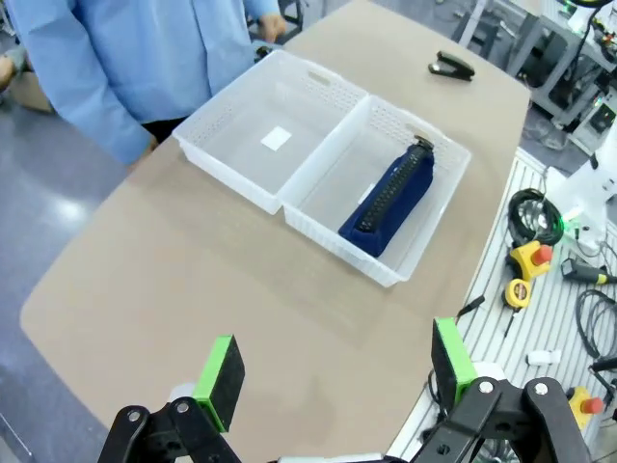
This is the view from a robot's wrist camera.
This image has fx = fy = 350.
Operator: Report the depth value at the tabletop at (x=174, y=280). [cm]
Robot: 50.0 centimetres
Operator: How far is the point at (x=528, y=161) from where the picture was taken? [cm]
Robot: 87.0 centimetres
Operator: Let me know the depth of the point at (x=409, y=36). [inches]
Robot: 32.8 inches
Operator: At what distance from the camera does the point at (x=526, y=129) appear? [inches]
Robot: 77.5 inches
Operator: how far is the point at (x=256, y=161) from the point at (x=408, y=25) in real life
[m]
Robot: 0.666 metres
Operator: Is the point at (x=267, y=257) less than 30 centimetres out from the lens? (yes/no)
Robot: No
